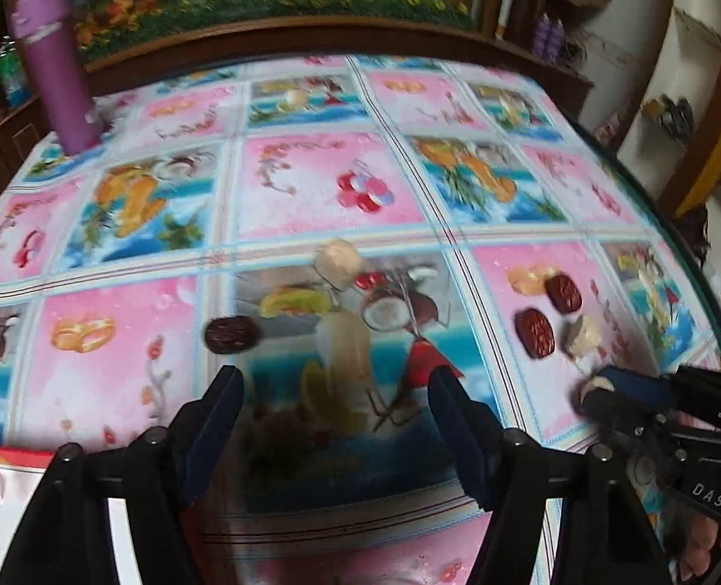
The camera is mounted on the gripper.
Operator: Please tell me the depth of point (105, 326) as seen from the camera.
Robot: 0.142 m, roughly.
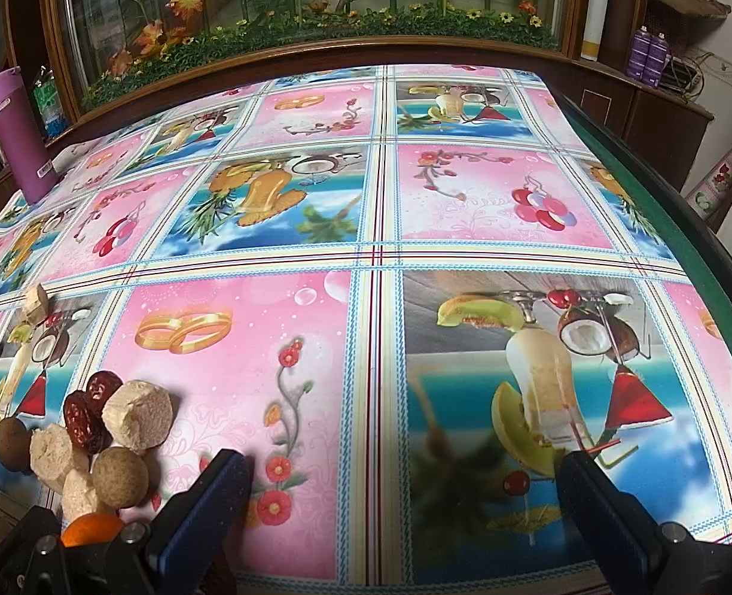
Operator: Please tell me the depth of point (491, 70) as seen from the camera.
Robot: 0.368 m, roughly.
